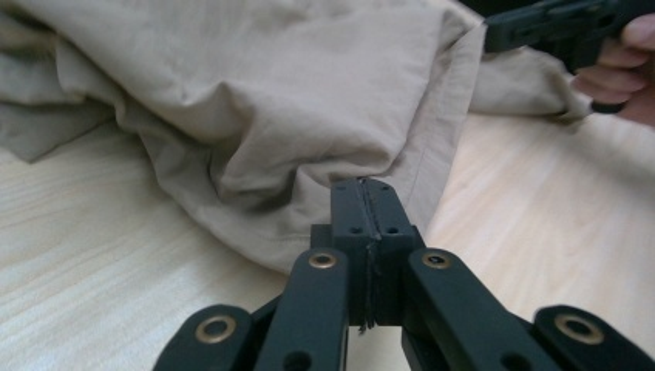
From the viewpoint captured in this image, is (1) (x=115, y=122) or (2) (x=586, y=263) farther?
(2) (x=586, y=263)

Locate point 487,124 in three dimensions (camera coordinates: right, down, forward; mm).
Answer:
(150, -58, 315)

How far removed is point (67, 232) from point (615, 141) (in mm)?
514

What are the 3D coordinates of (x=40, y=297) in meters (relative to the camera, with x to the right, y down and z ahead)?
(-0.107, 0.042, 0.124)

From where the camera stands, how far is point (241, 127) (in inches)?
5.90

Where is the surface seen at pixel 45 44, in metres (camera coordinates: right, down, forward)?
(-0.117, -0.059, 0.139)

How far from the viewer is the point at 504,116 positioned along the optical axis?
33.8 cm

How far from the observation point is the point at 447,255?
0.074 meters

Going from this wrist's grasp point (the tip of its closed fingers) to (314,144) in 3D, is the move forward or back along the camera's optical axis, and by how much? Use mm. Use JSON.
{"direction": "forward", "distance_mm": 34}

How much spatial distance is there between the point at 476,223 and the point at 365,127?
11.2cm

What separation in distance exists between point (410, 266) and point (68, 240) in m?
0.143

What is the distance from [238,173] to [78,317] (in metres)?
0.080

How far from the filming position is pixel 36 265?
13.0cm

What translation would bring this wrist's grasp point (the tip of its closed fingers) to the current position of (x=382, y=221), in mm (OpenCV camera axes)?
(5, 2, -27)

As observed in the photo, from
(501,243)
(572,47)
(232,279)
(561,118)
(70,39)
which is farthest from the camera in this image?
(561,118)

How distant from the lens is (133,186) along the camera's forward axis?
0.164 m

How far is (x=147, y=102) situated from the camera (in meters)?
0.131

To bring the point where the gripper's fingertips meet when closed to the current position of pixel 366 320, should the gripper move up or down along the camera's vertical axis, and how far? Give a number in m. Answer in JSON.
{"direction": "down", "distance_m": 0.026}

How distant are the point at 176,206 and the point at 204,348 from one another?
12.5cm

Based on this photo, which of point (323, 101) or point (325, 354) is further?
point (323, 101)

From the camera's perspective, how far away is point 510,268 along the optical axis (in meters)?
0.206

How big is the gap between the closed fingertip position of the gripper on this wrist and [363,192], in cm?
0.6

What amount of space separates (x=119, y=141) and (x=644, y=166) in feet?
1.623

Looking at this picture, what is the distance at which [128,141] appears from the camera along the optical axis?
179 mm

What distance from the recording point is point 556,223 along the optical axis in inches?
9.84

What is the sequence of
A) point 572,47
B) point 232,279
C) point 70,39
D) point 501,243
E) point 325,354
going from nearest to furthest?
point 325,354
point 70,39
point 232,279
point 501,243
point 572,47

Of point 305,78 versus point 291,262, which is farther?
point 305,78
